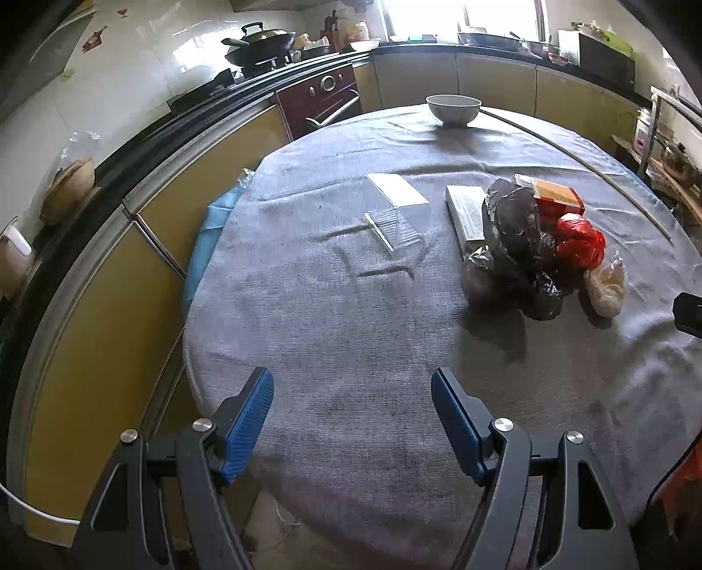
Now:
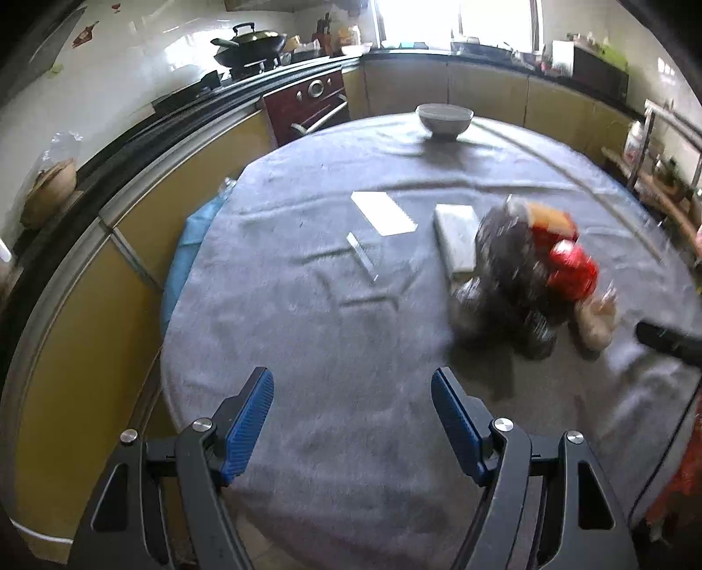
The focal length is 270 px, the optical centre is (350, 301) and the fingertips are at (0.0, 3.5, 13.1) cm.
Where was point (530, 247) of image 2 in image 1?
[535, 216]
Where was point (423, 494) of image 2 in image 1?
[441, 455]
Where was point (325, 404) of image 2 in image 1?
[344, 367]
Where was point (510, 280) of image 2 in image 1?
[516, 242]
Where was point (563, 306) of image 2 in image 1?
[571, 273]
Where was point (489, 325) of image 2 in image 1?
[500, 286]
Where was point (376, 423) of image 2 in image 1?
[395, 383]
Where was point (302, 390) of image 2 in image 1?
[321, 356]
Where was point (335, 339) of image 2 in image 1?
[354, 307]
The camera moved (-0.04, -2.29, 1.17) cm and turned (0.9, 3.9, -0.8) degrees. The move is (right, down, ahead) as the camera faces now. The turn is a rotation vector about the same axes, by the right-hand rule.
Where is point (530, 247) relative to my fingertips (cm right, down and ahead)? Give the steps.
Same point in image 1: (535, 216)
Lens distortion: too large to triangulate
Depth ≈ 16.5 cm
Right of the camera ≈ 13.4 cm
Down from the camera ≈ -3.9 cm
Offset = (right, down, depth) − fingertips = (13.4, -3.9, 16.5) − (0.0, 3.5, 13.1) = (13.4, -7.4, 3.4) cm
Is that point where the fingertips would close? no
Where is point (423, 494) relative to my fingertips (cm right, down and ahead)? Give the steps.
Same point in image 1: (441, 455)
Lens distortion: too large to triangulate
Depth ≈ 14.0 cm
Right of the camera ≈ 4.8 cm
Down from the camera ≈ 12.8 cm
Offset = (right, down, depth) − fingertips = (4.8, 12.8, 14.0) − (0.0, 3.5, 13.1) = (4.8, 9.3, 0.9) cm
Is that point where the fingertips would close? no
